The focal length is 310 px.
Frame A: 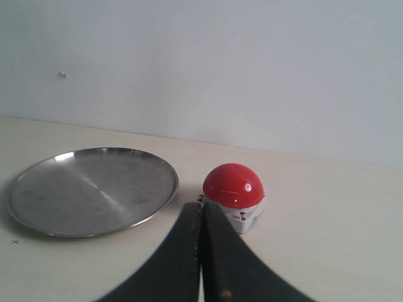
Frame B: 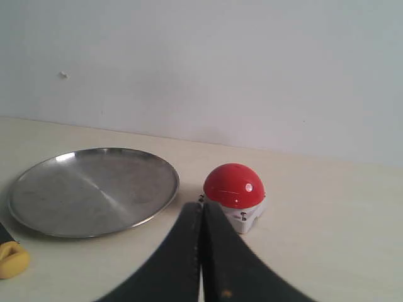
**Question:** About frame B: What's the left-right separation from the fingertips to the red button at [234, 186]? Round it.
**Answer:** 5 centimetres to the right

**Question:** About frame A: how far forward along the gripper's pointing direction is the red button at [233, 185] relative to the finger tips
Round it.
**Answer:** 28 centimetres

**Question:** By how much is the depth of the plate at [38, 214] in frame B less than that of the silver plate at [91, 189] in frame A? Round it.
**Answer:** 7 centimetres

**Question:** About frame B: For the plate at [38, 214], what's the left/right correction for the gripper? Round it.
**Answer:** 23 centimetres to the left

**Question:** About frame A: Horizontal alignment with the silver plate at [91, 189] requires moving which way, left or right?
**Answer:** Left

